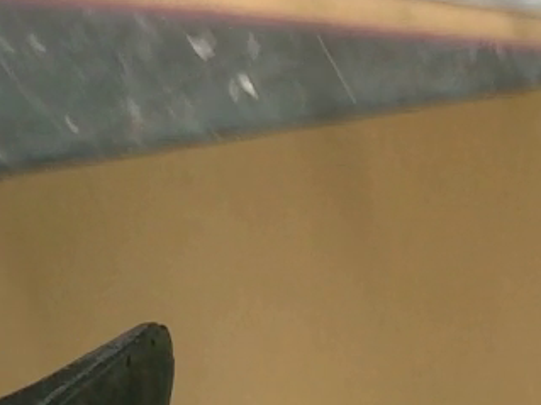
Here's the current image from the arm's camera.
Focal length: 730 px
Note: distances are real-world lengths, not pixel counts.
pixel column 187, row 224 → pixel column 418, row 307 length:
124 millimetres
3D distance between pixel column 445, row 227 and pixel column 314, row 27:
117 millimetres
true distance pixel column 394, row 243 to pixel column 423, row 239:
17 millimetres
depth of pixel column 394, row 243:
355 millimetres
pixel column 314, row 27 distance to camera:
344 millimetres
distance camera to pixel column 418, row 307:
361 millimetres
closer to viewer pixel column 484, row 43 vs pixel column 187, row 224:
pixel column 187, row 224
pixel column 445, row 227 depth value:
366 millimetres
